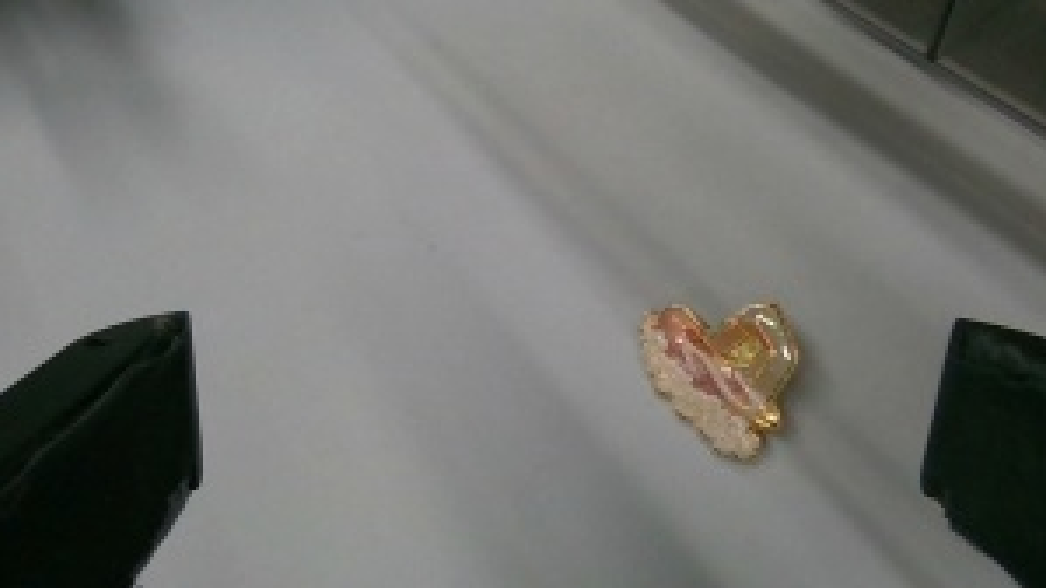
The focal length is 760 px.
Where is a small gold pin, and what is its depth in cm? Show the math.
Location: (722, 369)
Edges: (652, 383), (785, 383)
Size in pixels = 785 - 652 = 133 px
Actual size ≈ 2.8 cm
Depth = focal length × actual size / size in pixels = 760 × 2.8 / 133 = 16.0 cm
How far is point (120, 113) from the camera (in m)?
0.26
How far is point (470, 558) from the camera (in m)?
0.17
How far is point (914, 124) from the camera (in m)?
0.19
